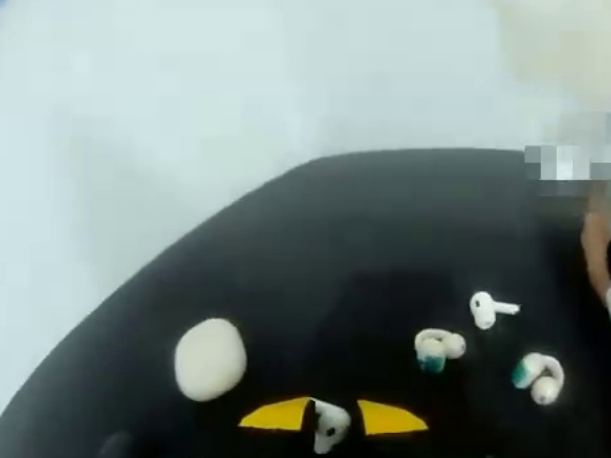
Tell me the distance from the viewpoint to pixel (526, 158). The range from the camera to pixel (526, 158) is 37.9 cm.
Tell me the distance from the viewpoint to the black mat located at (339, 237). The range from the camera to the black mat located at (339, 237) is 28.1 cm.
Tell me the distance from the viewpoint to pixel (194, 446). The range from the camera to pixel (194, 446) is 11.2 cm.
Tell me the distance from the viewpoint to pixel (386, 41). The range from the camera to pixel (386, 41) is 49.9 cm.
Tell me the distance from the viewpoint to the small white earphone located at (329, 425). The range from the camera to the small white earphone located at (329, 425) is 9.3 cm.
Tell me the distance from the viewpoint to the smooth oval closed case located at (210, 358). The range from the camera to the smooth oval closed case located at (210, 358) is 14.6 cm.
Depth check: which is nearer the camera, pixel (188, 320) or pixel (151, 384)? Between pixel (151, 384) and pixel (188, 320), the nearer to the camera turns out to be pixel (151, 384).
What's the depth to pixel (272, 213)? From the viewpoint of this photo, pixel (272, 213) is 41.0 cm away.
